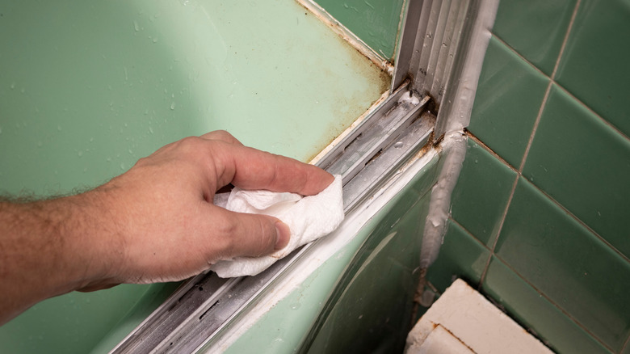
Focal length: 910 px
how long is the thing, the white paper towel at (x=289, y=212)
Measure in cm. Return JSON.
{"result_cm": 13.1}

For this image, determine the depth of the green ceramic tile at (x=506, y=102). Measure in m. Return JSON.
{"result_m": 0.793}

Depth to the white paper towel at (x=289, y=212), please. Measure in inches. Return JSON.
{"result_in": 31.2}

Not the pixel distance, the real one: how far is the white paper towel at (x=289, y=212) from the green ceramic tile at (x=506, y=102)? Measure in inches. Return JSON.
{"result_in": 8.4}

